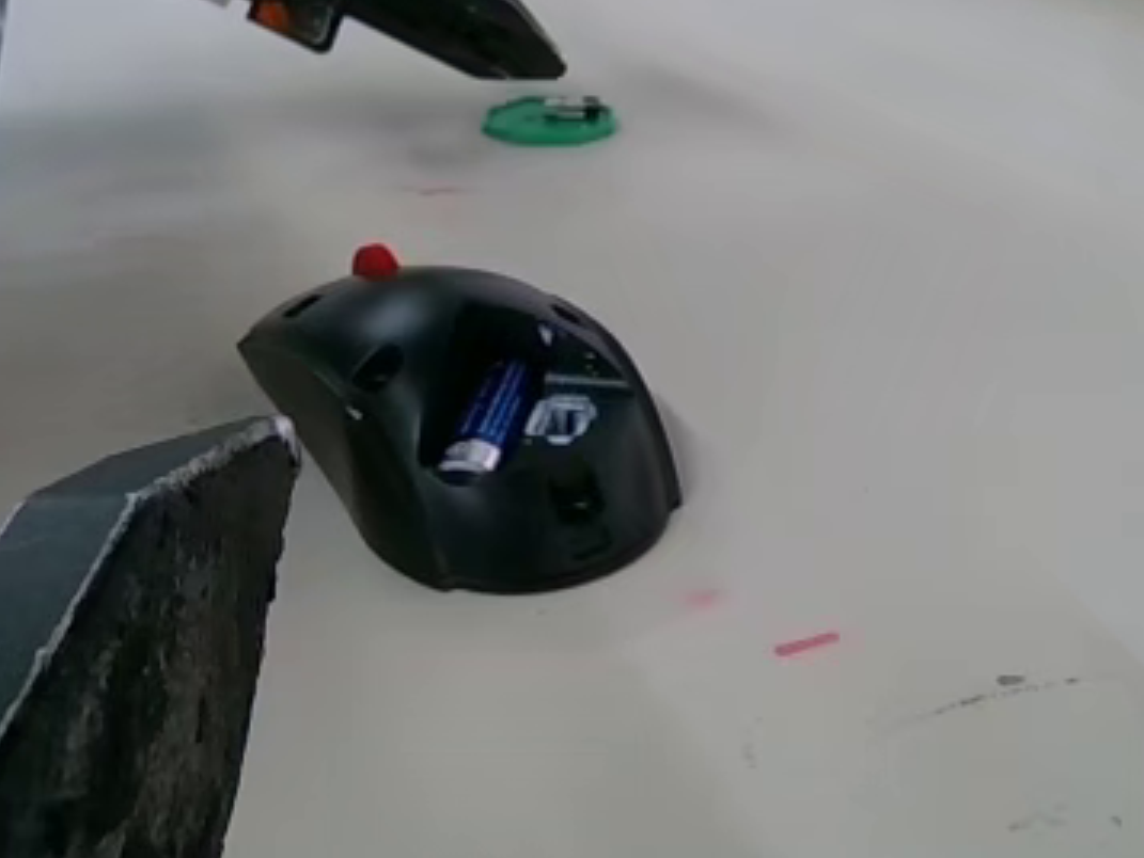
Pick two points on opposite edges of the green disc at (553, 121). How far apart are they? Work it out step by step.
Actual span: about 4.5 cm
Opposite edges: (485, 121), (616, 121)
Span in pixels = 616 - 485 = 131 px
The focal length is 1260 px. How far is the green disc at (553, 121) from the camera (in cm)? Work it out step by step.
Distance from the camera = focal length * actual span / span in pixels = 1260 * 4.5 / 131 = 43.3 cm
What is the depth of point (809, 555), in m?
0.22
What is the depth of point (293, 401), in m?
0.25
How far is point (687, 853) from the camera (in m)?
0.16
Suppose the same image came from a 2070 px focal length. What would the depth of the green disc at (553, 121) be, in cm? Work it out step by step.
Distance from the camera = focal length * actual span / span in pixels = 2070 * 4.5 / 131 = 71.1 cm
